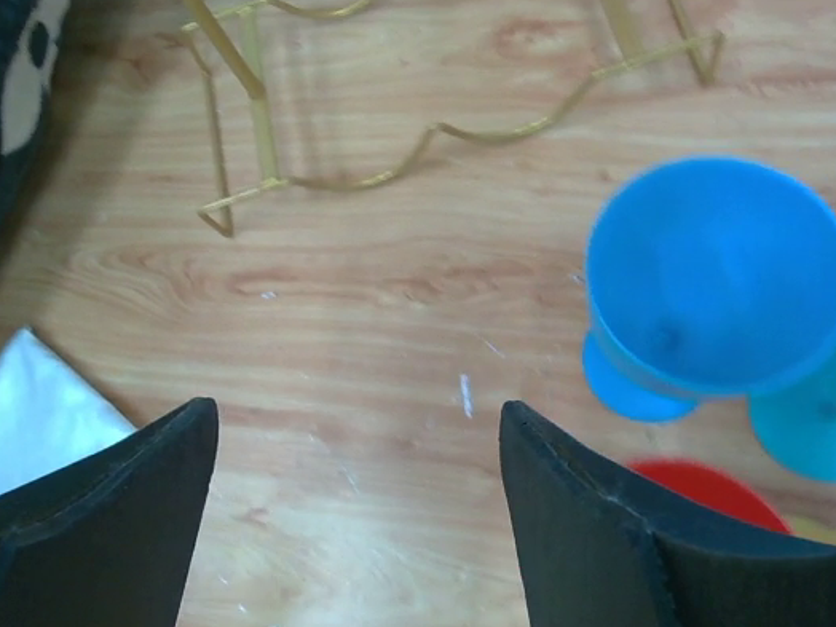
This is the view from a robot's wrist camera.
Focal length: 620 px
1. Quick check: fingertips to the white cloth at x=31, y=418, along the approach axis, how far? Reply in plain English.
Counting only the direction the gripper points, the white cloth at x=31, y=418 is ahead of the jaw tips by 16.2 cm.
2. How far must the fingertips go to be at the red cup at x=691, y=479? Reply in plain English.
Straight-line range from the fingertips to the red cup at x=691, y=479: 12.1 cm.
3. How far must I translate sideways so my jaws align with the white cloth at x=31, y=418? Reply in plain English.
The horizontal offset in the image from the tool tip to the white cloth at x=31, y=418 is 25.0 cm to the left.
